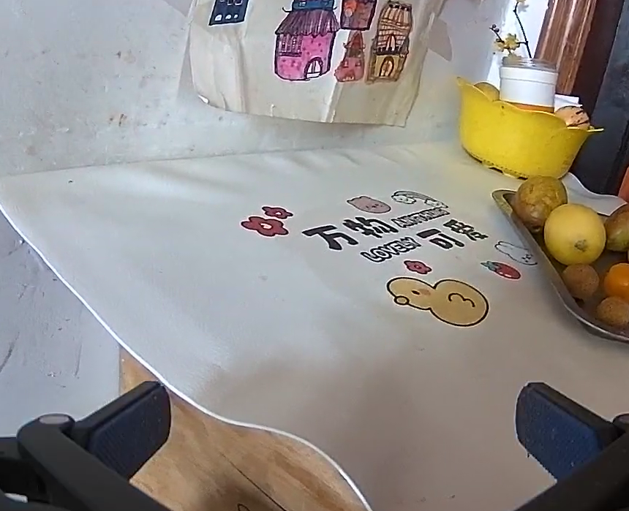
between the white printed cloth at 265,305 and the point at 496,223 which is further from camera
Reply in plain English.
Answer:
It would be the point at 496,223.
Tell me the distance from the viewpoint to the point at 32,353. In m, please. Reply in plain English.
Answer:
The camera is 0.417 m from the point at 32,353.
For this image, determine the depth of the point at 434,62. In m, please. Reply in plain English.
Answer:
0.704 m.
Give the 3D distance separating the white printed cloth at 265,305 and the point at 434,62. In m, please. Reply in plain English.
Answer:
Roughly 0.550 m in a straight line.
If you stretched a string from the point at 32,353 straight to the point at 115,176, how long would it be (m)? Reply in plain English.
Answer:
My estimate is 0.175 m.
Please report the distance between the lens and the point at 370,164. In m, please. Reply in plain English.
Answer:
I'd say 0.593 m.
What's the distance from my viewpoint to the point at 257,375 (m)? Reply in plain English.
Answer:
That's 0.225 m.
Of the two, the point at 115,176 and the point at 475,442, which one is farther back? Reply in plain English.
Answer:
I'd go with the point at 115,176.
